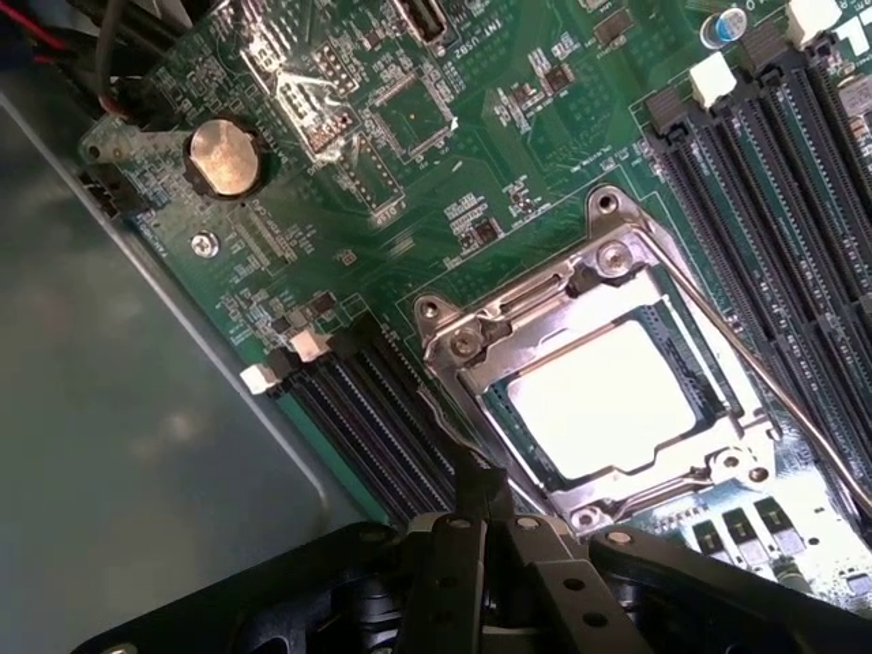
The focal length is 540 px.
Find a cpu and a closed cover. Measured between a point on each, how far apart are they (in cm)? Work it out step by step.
Cpu: at (608, 397), depth ≈ 14.9 cm
Closed cover: at (559, 335), depth ≈ 14.5 cm
Difference in the image plane ≈ 2.2 cm
Depth difference = 14.9 − 14.5 = 0.4 cm
Straight-line distance = √(difference in the image plane² + depth difference²) = √(2.2² + 0.4²) = 2.2 cm
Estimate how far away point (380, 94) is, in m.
0.136
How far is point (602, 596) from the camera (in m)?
0.080
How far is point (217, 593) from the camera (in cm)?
8.5
